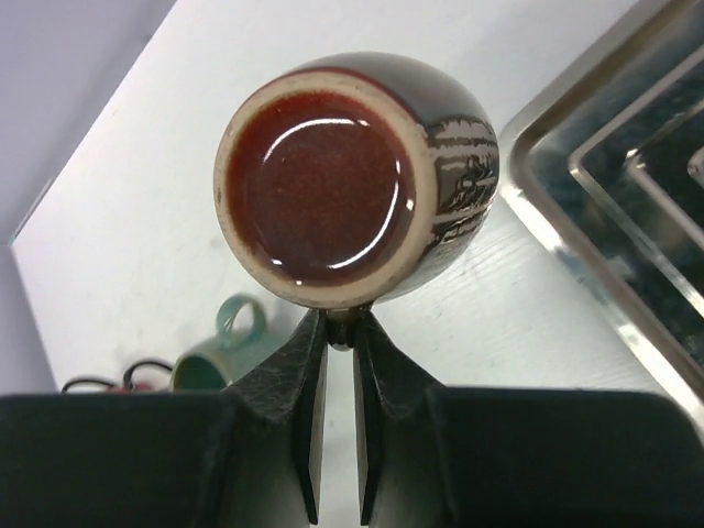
Query: What is the distance between the camera and the point at (283, 254)?
Result: Approximately 10.8 centimeters.
Query: What is the distance between the camera and the point at (150, 128)?
Result: Approximately 51.7 centimeters.
Query: What is the distance between the camera and the point at (80, 100)?
Result: Approximately 56.6 centimeters.
